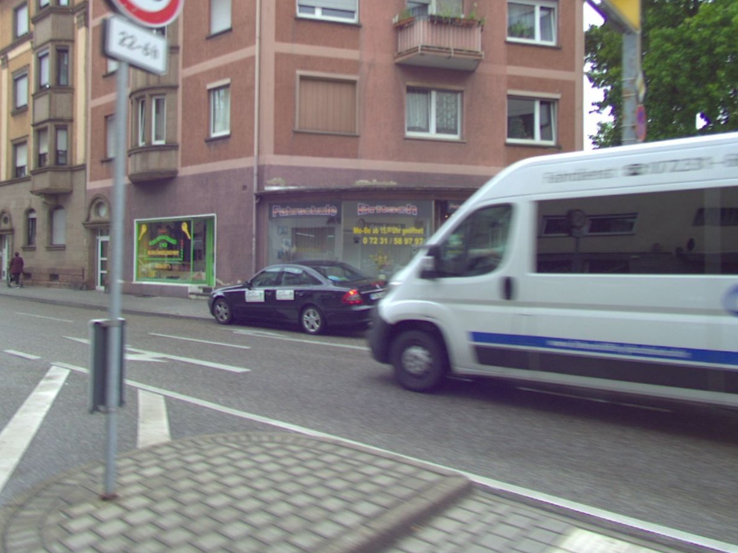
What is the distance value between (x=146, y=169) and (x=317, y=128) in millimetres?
6269

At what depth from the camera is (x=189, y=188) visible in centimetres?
1902

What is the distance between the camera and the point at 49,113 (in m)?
23.5

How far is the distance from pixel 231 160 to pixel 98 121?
27.4ft

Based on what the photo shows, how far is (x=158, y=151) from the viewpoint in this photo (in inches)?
765

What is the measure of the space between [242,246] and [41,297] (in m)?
10.9

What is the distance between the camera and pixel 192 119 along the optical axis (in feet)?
62.1

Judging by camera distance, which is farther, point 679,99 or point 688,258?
point 679,99

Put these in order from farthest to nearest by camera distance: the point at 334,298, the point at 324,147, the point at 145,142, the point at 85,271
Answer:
1. the point at 85,271
2. the point at 145,142
3. the point at 324,147
4. the point at 334,298

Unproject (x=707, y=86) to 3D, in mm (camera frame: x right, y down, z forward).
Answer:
(10193, -5655, 19700)

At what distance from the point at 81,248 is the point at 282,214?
11.5 m

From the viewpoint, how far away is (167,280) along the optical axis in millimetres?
20764

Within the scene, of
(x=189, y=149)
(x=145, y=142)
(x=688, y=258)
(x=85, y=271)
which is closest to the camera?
(x=688, y=258)

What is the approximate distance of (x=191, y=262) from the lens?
72.5ft

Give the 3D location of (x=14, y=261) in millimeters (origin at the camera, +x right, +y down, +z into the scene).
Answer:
(-15648, -581, 25117)

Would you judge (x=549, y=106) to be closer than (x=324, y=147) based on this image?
No

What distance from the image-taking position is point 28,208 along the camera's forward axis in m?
26.4

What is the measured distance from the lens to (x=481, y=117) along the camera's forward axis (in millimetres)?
19575

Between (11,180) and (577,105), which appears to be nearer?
(577,105)

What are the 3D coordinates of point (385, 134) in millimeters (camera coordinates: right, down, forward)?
(453, -4183, 18365)

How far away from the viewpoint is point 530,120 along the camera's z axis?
80.6 feet

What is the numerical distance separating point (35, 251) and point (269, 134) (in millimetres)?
15435

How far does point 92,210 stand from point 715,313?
2246 centimetres
